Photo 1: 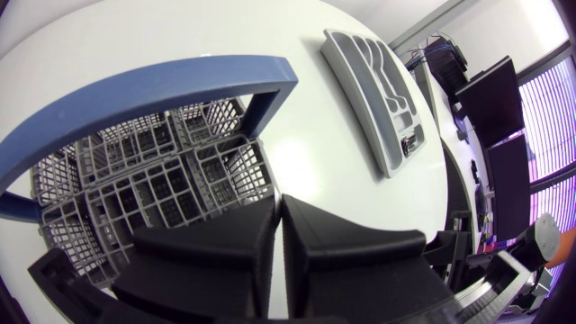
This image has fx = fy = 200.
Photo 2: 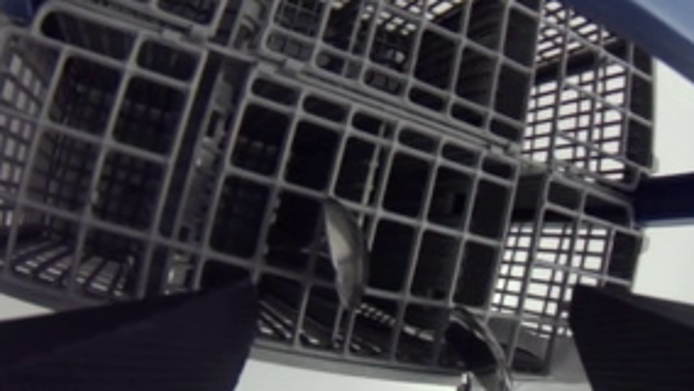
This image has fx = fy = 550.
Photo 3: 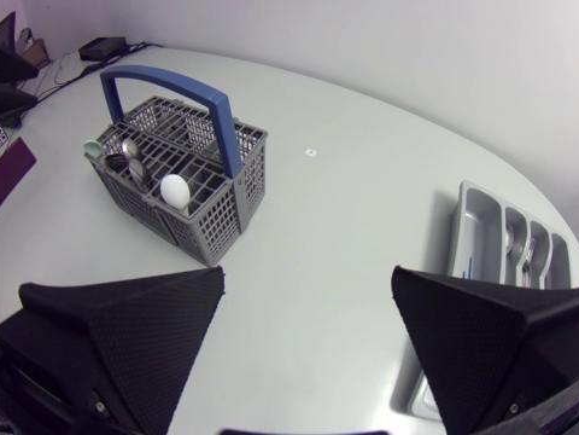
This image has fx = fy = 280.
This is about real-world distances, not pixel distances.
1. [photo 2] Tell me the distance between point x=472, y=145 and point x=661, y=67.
30.5 cm
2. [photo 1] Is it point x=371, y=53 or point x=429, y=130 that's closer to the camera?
Point x=371, y=53
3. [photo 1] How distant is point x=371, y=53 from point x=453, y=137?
79.0 cm
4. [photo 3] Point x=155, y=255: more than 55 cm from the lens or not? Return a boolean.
False
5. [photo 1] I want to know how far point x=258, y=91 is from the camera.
8.8 cm
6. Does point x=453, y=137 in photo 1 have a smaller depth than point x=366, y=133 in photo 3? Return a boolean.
False
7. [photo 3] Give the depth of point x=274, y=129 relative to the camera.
50.2 cm
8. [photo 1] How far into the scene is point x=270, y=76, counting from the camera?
8.6 cm
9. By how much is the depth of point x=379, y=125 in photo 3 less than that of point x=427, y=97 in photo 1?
37.2 cm
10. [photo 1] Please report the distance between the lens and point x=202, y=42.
31.5 cm
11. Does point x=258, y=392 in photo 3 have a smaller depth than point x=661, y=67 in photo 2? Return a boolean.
True
